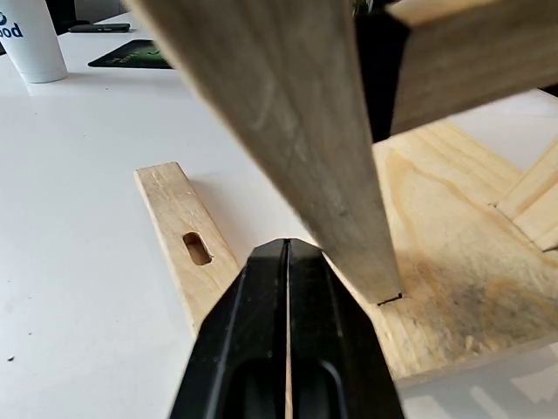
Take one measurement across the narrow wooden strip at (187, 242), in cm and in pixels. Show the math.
Actual span ≈ 3.2 cm
Edges: (164, 252), (217, 231)
Span in the image = √((217 − 164)² + (252 − 231)²) = 57 px
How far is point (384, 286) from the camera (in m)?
0.10
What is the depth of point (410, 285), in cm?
12.2
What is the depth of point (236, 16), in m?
0.04
